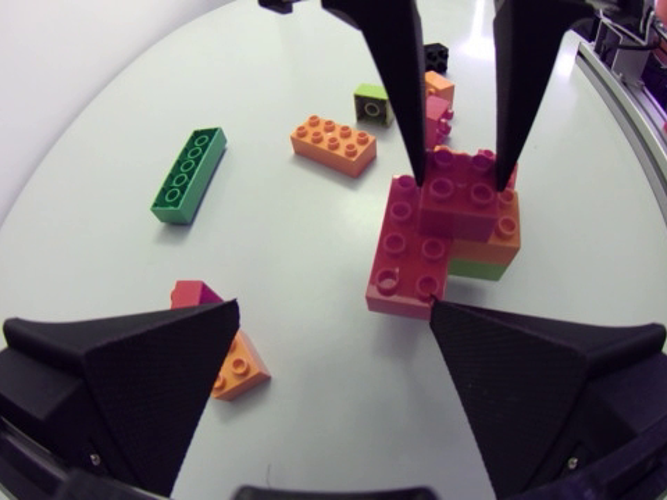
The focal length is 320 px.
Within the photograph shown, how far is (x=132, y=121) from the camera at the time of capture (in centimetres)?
34.7

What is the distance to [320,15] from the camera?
0.451m

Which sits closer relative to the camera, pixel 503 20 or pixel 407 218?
pixel 503 20

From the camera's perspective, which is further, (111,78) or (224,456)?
(111,78)

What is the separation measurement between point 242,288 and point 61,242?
24.3cm

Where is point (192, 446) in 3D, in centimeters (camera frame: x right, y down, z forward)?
(-8.3, 11.9, 14.8)

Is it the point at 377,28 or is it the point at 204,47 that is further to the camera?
the point at 204,47

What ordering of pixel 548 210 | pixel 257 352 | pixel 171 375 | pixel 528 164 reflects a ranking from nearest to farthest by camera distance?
pixel 171 375 → pixel 257 352 → pixel 548 210 → pixel 528 164

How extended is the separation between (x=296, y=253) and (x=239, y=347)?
0.245ft

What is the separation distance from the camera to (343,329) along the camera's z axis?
0.178m

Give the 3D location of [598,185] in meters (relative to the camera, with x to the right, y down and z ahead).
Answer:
(0.234, -0.051, 0.202)

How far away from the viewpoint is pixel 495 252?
12.4 centimetres

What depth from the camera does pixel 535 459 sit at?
45 mm

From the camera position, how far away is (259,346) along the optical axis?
0.585 feet

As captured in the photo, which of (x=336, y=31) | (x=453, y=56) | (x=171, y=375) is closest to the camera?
(x=171, y=375)

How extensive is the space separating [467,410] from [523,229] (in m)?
0.159

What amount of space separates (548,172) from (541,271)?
0.097m

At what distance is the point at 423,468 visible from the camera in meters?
0.132

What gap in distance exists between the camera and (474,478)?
0.123m

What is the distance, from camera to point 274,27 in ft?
1.466

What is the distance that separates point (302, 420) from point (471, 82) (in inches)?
13.83

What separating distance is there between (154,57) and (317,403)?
0.682 meters

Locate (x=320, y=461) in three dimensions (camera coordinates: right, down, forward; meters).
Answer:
(-0.007, 0.113, 0.141)
